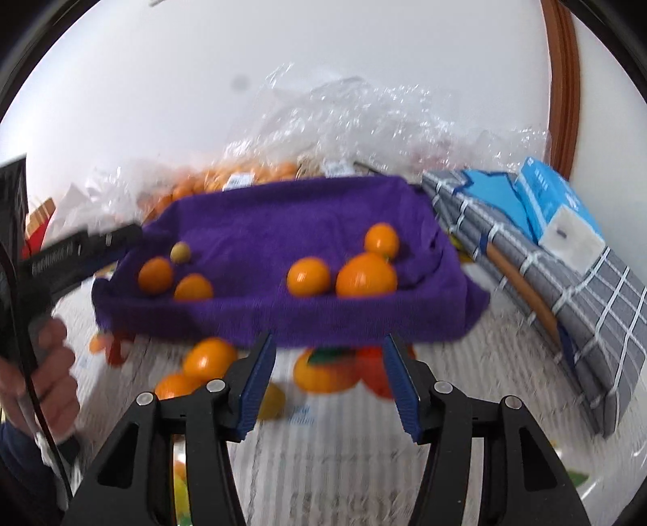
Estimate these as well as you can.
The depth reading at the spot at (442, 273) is 0.18 m.
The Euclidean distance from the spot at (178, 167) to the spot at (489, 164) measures 0.62 m.
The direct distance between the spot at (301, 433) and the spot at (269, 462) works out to 0.03 m.
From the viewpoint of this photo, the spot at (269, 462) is 0.11 m away.
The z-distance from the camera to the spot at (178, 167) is 0.43 m.
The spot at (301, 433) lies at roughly 0.13 m from the camera.
